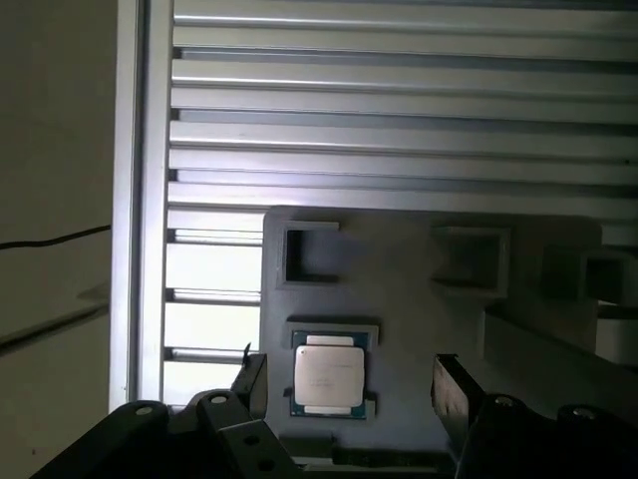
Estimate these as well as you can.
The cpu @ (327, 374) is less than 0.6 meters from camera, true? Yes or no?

yes

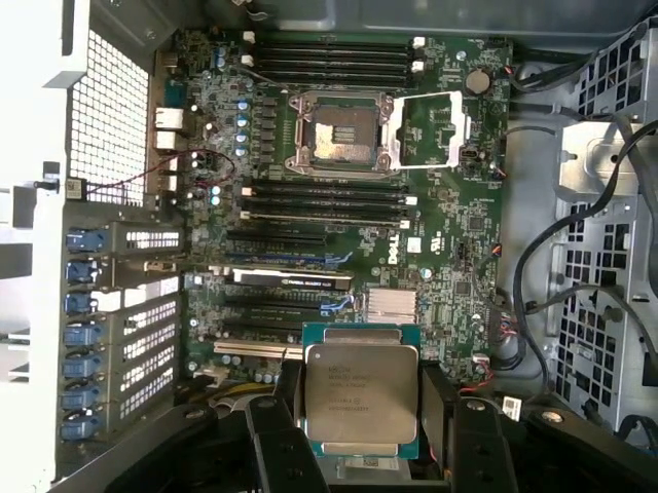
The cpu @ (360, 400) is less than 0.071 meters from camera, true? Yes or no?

no

